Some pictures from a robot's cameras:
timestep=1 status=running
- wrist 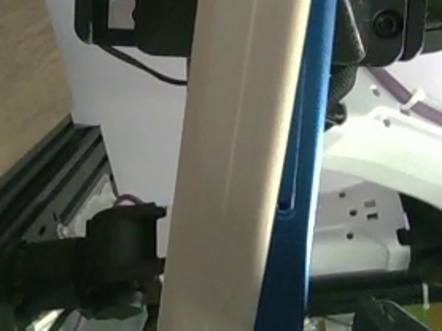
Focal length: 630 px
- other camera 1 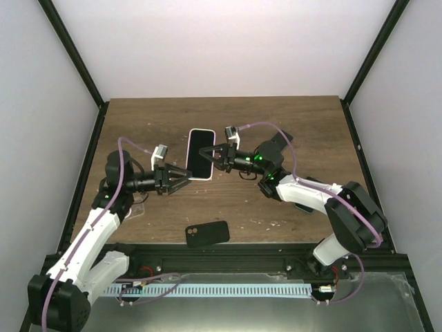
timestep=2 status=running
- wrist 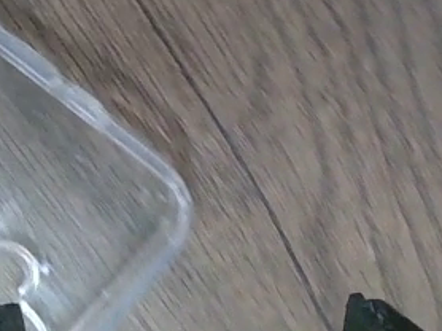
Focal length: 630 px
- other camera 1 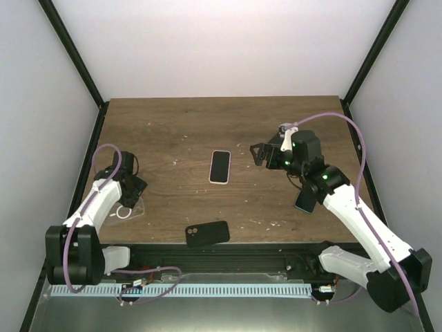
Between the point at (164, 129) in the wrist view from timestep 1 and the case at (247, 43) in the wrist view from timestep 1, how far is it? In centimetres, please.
75.9 cm
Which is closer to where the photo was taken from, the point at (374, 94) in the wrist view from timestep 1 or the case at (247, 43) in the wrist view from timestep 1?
The case at (247, 43) in the wrist view from timestep 1
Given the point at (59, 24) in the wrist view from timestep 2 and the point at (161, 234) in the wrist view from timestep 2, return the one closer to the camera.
The point at (59, 24) in the wrist view from timestep 2
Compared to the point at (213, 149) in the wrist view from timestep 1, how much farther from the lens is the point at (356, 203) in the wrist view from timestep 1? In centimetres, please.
39.8 cm
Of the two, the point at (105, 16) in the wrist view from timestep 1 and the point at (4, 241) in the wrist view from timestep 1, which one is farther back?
The point at (4, 241) in the wrist view from timestep 1
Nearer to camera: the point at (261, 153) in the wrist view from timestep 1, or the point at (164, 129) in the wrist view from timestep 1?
The point at (261, 153) in the wrist view from timestep 1
